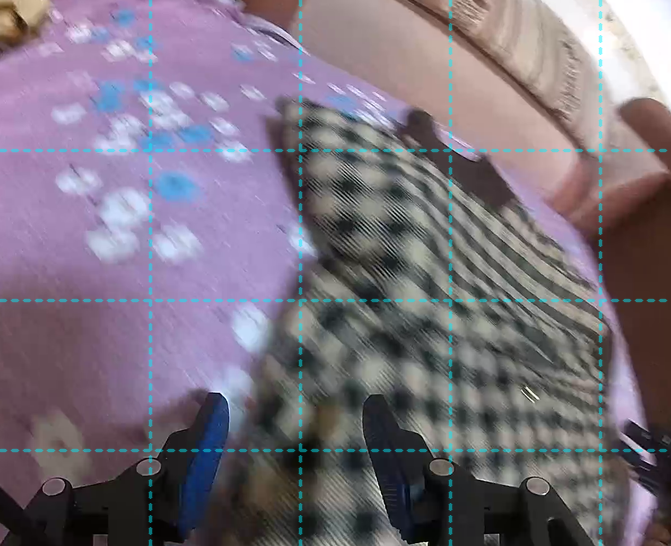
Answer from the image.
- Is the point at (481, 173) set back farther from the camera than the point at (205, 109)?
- Yes
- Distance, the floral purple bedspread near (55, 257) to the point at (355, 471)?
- About 15.8 cm.
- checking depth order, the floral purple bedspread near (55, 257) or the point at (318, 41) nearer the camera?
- It looks like the floral purple bedspread near (55, 257) is nearer.
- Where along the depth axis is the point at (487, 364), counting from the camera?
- Depth: 20.6 cm.
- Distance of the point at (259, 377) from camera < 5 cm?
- No
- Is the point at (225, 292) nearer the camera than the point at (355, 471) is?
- No
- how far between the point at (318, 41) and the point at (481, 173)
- Somewhere around 32.2 cm.
